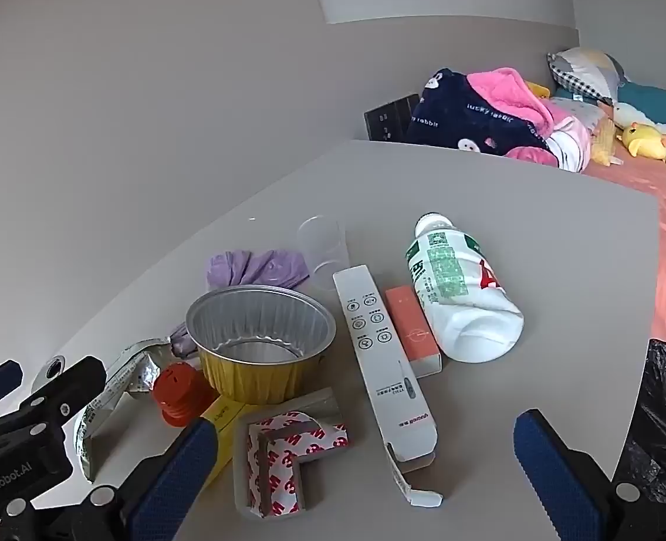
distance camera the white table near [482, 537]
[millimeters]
123
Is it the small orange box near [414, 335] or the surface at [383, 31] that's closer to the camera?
small orange box near [414, 335]
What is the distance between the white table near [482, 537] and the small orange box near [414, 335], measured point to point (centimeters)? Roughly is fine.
12
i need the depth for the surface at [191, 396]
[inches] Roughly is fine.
8
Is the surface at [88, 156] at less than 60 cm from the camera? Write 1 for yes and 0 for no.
1
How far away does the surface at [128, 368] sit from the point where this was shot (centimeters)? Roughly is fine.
22
